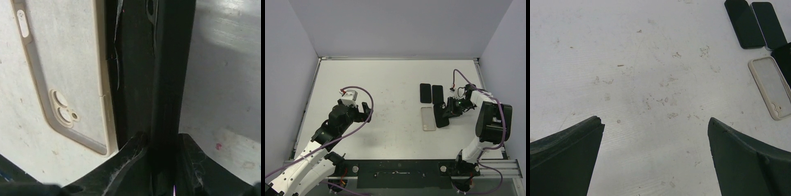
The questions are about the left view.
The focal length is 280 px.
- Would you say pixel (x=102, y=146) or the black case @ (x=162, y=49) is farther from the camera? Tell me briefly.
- Of pixel (x=102, y=146) and the black case @ (x=162, y=49), the more distant from the viewpoint is pixel (x=102, y=146).
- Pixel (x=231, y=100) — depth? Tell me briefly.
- From the lens, pixel (x=231, y=100) is about 138 millimetres away.
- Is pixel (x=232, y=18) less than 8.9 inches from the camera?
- yes
